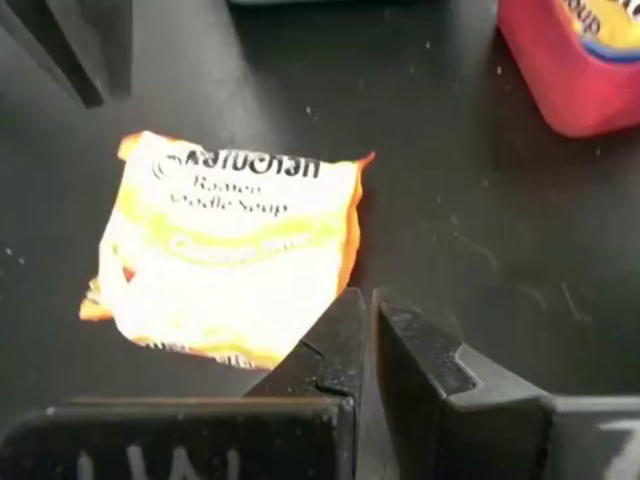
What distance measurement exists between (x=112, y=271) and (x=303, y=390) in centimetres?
19.0

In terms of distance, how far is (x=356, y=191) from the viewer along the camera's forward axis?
22.4 centimetres

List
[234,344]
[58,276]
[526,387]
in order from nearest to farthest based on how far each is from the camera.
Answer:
1. [526,387]
2. [234,344]
3. [58,276]

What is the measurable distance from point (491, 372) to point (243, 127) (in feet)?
0.83

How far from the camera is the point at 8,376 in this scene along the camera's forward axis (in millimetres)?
253

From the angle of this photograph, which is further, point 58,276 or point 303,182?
point 58,276

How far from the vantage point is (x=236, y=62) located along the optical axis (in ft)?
1.01

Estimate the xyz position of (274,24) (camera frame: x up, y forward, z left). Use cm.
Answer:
(15.6, 31.7, 3.3)

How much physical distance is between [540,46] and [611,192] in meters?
0.09

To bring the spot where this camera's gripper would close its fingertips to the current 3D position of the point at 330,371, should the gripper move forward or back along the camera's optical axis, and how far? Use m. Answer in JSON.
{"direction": "back", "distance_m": 0.043}

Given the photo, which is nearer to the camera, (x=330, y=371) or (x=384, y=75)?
(x=330, y=371)

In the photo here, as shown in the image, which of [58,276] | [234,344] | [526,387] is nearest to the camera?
[526,387]

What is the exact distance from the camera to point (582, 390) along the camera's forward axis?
0.20 m

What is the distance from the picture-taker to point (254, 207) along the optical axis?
221mm

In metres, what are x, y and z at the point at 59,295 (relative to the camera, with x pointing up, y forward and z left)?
(-0.033, 0.266, 0.157)

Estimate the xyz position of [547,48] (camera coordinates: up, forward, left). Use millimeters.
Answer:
(98, 217, -116)

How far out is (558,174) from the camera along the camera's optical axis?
0.24 metres

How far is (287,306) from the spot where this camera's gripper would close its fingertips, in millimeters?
101

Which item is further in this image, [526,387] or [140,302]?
[140,302]

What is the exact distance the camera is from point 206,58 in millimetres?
315

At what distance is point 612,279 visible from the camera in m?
0.21

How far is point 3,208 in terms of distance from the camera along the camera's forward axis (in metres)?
0.30

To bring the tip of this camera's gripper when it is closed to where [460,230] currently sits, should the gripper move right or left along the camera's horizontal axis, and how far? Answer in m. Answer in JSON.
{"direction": "right", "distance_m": 0.063}

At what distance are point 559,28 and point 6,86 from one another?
38.4 cm

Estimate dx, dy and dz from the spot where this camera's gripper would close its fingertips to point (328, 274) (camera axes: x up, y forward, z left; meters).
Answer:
(0.003, 0.098, 0.010)

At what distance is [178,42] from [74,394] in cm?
24.9

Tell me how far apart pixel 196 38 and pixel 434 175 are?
20.7 cm
